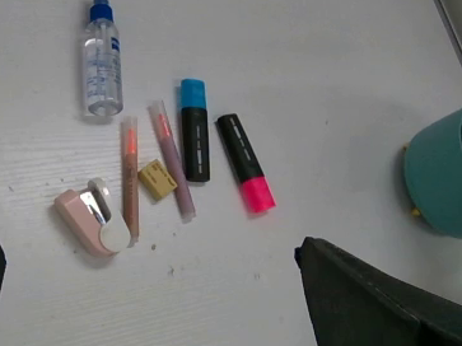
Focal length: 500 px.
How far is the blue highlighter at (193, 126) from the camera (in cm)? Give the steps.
Physical size ≈ 10.6 cm
Opposite edges: (190, 78), (197, 183)
Size in pixels = √((197 - 190)² + (183 - 78)²) = 105 px
Distance = focal length × physical size / size in pixels = 500 × 10.6 / 105 = 50.5 cm
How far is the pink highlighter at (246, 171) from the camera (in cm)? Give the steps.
Physical size ≈ 10.6 cm
Opposite edges: (224, 114), (263, 212)
Size in pixels = √((263 - 224)² + (212 - 114)²) = 105 px
Distance = focal length × physical size / size in pixels = 500 × 10.6 / 105 = 50.5 cm
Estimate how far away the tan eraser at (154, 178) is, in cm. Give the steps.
Physical size ≈ 3.2 cm
Opposite edges: (146, 165), (166, 195)
Size in pixels = √((166 - 146)² + (195 - 165)²) = 36 px
Distance = focal length × physical size / size in pixels = 500 × 3.2 / 36 = 44.4 cm
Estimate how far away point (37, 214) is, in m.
0.406
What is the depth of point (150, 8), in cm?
52.0
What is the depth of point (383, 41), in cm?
67.4
